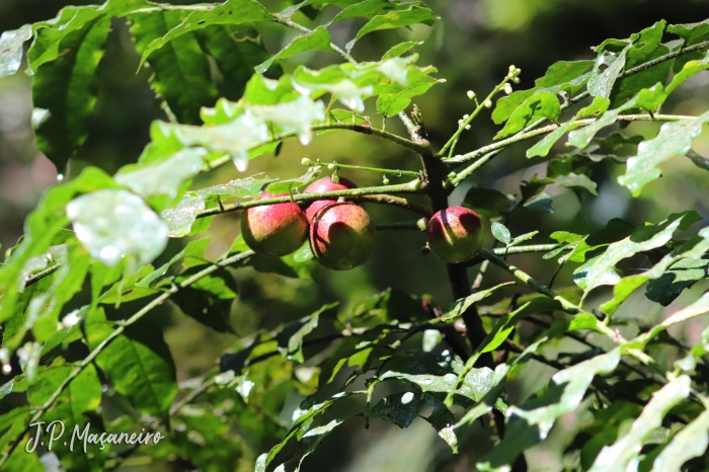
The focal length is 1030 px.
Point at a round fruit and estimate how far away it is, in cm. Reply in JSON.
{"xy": [342, 236], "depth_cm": 45.6}
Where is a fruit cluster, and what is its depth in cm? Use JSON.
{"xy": [348, 230], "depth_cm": 45.6}
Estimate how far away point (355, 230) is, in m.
0.458
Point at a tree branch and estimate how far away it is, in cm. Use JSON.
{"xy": [324, 195], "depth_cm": 43.9}
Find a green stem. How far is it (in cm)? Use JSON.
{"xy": [554, 127], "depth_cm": 42.2}
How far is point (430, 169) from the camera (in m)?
0.450
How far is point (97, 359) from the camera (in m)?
0.515
